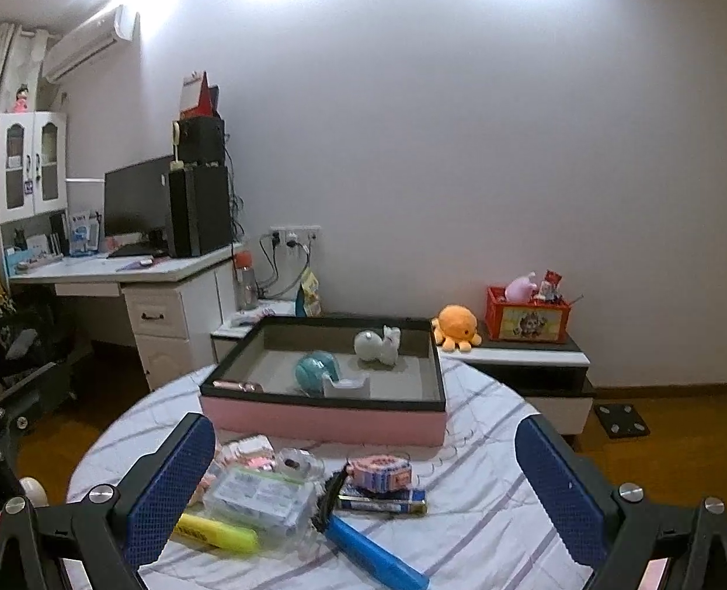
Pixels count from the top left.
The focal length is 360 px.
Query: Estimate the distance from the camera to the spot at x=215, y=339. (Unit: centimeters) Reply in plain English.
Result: Approximately 133.8 centimeters.
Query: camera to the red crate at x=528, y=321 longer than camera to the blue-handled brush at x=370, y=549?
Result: yes
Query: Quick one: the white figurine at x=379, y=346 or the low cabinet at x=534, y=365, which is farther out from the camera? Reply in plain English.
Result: The low cabinet is further.
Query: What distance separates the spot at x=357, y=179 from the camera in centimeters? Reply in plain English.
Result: Approximately 145.4 centimeters.
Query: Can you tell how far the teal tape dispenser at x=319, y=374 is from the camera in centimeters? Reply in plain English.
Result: Maybe 43.5 centimeters.
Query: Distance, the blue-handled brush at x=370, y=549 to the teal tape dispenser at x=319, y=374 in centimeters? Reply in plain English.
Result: It comes to 24.2 centimeters.
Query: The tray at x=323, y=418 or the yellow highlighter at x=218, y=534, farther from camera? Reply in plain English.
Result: The tray, it's more distant.
